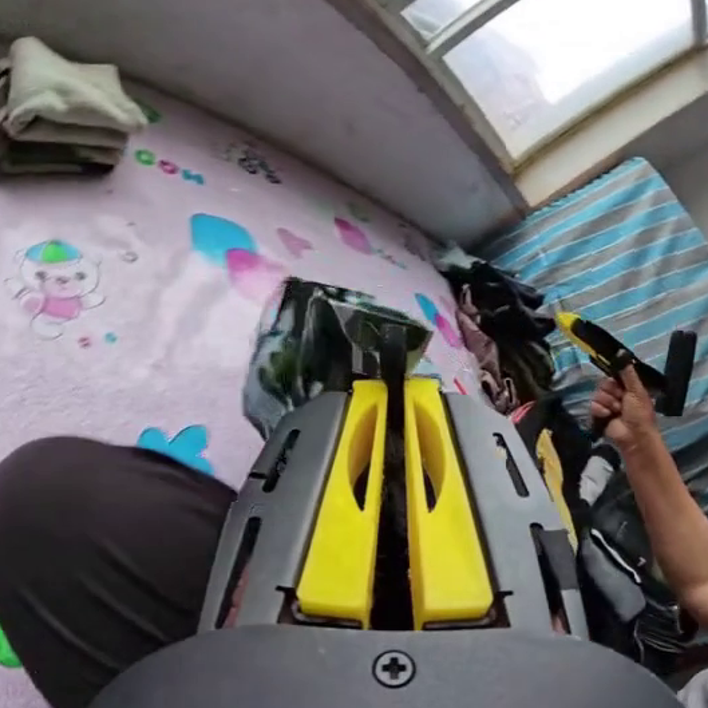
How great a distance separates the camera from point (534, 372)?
125.5 cm

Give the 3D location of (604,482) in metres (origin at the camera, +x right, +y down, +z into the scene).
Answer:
(0.951, 0.477, 1.184)

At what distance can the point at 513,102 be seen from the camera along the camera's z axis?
57.39 inches

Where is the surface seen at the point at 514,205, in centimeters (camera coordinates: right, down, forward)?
(78.5, -75.3, 170.4)

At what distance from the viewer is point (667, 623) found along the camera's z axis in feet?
2.921

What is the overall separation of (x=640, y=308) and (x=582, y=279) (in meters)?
0.290

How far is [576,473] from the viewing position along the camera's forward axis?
1.257m

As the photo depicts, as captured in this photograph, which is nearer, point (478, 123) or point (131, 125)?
point (131, 125)

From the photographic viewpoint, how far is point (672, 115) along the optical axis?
1.290m

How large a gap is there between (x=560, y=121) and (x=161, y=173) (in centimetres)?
193.2

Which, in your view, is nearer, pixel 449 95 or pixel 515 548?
pixel 515 548

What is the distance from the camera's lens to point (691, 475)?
1113 mm

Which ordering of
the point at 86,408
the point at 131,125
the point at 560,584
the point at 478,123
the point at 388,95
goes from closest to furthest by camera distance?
the point at 560,584 → the point at 86,408 → the point at 131,125 → the point at 388,95 → the point at 478,123

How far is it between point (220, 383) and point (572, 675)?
1.674 feet

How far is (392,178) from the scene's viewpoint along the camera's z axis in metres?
1.372

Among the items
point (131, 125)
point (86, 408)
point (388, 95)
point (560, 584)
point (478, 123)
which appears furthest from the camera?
point (478, 123)

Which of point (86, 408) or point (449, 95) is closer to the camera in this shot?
point (86, 408)

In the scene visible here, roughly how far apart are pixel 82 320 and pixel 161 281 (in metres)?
0.146

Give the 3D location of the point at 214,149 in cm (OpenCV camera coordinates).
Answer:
(-34.6, -50.5, 82.9)

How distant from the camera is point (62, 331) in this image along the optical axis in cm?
37.1

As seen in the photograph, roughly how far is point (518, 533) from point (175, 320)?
528 millimetres

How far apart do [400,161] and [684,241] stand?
1.279 meters

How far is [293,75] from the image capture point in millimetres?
897
